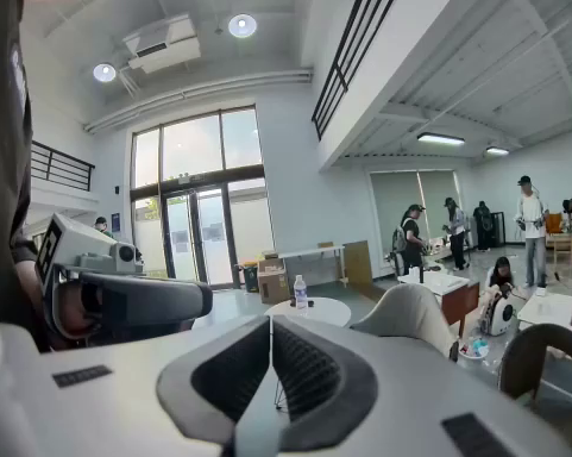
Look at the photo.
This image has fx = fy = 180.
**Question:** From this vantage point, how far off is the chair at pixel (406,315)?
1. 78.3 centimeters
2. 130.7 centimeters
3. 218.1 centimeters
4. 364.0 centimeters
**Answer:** 1.

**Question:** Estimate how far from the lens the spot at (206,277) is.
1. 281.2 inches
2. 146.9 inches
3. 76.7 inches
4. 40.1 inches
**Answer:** 2.

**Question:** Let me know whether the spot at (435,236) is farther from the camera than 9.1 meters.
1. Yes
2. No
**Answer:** 2.

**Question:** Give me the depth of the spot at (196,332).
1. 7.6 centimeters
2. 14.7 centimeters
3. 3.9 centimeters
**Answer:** 1.

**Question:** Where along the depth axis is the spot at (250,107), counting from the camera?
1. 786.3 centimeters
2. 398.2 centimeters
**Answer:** 2.

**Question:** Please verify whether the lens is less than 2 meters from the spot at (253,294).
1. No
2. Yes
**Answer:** 1.

